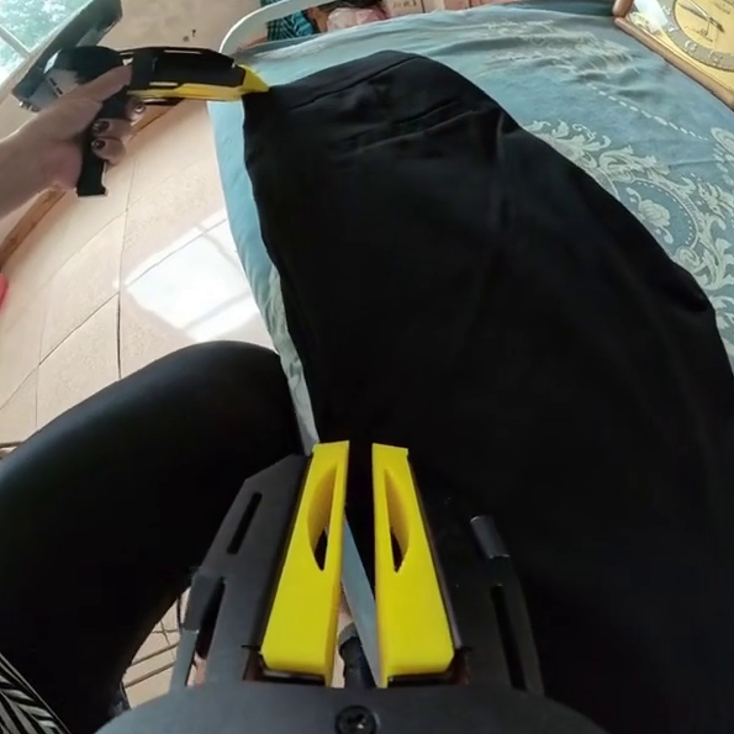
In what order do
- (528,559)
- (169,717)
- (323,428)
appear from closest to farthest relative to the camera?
(169,717) → (528,559) → (323,428)

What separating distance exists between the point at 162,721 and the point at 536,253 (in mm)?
317

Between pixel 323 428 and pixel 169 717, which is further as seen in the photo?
pixel 323 428

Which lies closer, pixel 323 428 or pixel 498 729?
pixel 498 729

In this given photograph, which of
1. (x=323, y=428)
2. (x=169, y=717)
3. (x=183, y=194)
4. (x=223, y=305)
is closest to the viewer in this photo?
(x=169, y=717)

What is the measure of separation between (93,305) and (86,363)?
0.348 metres

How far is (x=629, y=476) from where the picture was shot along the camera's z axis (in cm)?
18.7

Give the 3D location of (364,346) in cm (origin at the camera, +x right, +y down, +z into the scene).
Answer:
(-0.2, -1.5, 24.6)

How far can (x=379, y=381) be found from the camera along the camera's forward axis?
23.8cm

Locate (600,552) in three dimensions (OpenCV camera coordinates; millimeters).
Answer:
(156, 110, 173)

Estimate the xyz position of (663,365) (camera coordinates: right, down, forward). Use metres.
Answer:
(0.216, -0.016, 0.203)

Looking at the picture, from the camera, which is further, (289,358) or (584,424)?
(289,358)

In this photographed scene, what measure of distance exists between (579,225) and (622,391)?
5.43 inches

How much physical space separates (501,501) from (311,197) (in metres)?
0.286

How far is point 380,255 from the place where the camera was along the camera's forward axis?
0.870ft

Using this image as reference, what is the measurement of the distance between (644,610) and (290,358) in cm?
32.6

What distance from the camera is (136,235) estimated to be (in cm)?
156.2

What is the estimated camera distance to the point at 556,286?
24.4 cm

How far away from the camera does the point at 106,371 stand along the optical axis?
1.241m

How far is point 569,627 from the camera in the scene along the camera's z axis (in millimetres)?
157

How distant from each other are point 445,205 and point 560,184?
0.106m

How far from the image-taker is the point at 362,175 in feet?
0.975

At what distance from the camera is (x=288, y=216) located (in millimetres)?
291
